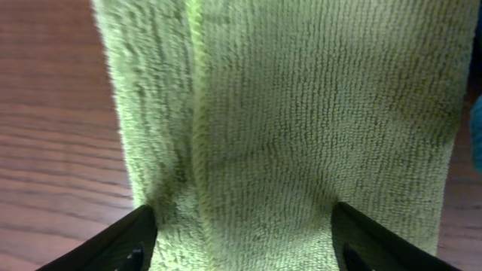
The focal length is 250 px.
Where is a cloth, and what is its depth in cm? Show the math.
Pixel: (288, 98)
Edge pixels: (121, 135), (455, 135)
Size in pixels = 455 - 121 = 334 px
Physical size: about 14.5 cm
Depth = focal length * physical size / size in pixels = 250 * 14.5 / 334 = 10.9 cm
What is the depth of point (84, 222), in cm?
13.6
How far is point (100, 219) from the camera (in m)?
0.134
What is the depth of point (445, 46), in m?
0.092
